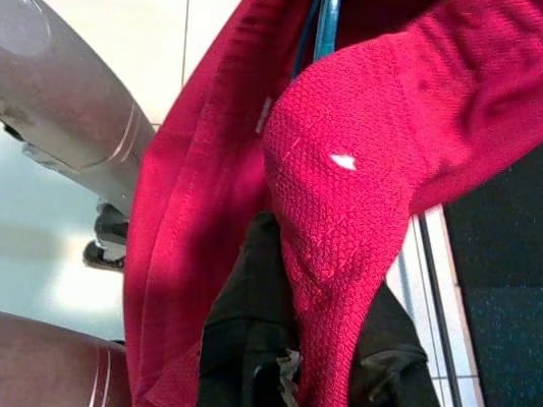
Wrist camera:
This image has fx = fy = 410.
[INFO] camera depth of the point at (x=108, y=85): 32.0 centimeters
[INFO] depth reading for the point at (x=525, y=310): 88.7 centimeters
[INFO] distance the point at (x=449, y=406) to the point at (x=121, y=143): 78.3 centimeters
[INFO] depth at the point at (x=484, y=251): 91.6 centimeters
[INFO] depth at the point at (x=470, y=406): 81.1 centimeters
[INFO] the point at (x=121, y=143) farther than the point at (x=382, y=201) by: 28.5 centimeters
